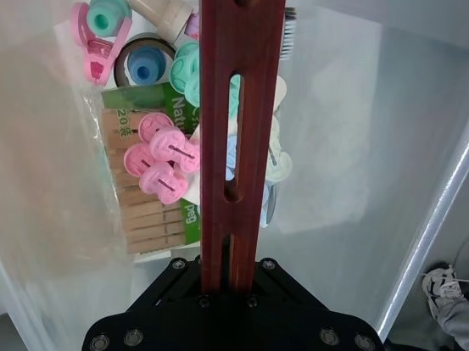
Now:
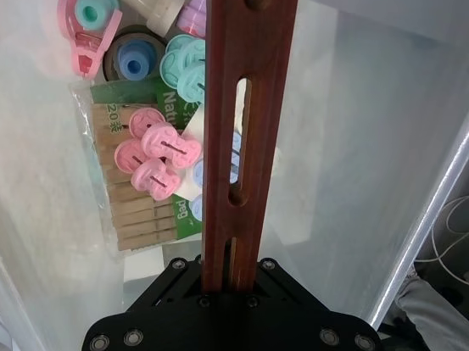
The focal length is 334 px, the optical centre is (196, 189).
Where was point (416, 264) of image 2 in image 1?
[462, 284]
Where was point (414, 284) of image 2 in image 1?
[461, 306]
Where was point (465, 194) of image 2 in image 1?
out of view
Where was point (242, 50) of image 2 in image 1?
on the gripper
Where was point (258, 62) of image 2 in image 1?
on the gripper
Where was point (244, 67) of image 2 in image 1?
on the gripper
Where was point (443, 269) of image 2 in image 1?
out of view
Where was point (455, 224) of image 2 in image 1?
out of view
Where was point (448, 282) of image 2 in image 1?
out of view
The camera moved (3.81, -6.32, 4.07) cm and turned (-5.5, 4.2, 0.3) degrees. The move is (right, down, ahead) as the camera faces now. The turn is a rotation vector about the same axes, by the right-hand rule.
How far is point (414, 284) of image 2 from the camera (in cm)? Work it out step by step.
Match in image 1: (461, 306)
Lens distortion: small
Corrected for the turn = (461, 306) rotated by (5.5, -4.2, -0.3) degrees = (417, 265)
Shift in y = 265 - 284 = -19 px
Pixels from centre = 265 - 189 = 76 px
Depth = (focal length * move down - pixels from centre * move ahead) / shift = (334 * (-6.32) - 76 * 4.07) / (-19) = (-2110.88 - 309.32) / (-19) = -2420.2 / (-19) = 127.4 cm
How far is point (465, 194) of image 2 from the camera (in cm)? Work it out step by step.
Match in image 1: out of view, so can't triangulate
Depth: about 124.4 cm
